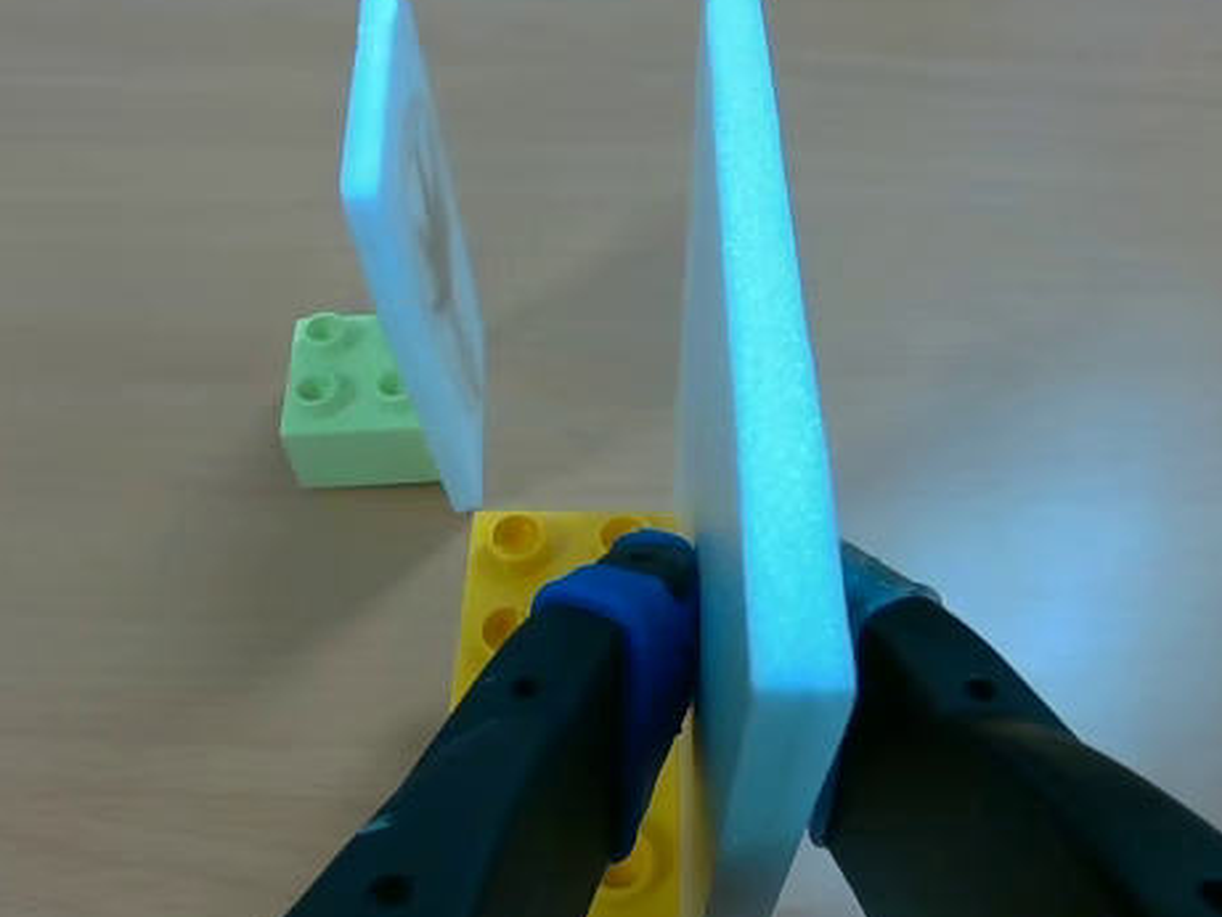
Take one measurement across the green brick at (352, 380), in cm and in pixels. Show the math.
Actual span ~ 3.3 cm
Edge pixels: (349, 317), (359, 483)
Apparent span = sqrt((359 - 349)**2 + (483 - 317)**2) = 166 px
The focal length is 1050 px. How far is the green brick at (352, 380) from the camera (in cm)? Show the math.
Depth = focal length * actual span / apparent span = 1050 * 3.3 / 166 = 20.9 cm
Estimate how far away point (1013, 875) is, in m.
0.078
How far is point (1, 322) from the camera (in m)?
0.233
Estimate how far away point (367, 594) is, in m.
0.202
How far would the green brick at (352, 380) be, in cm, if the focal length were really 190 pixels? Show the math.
Depth = focal length * actual span / apparent span = 190 * 3.3 / 166 = 3.8 cm
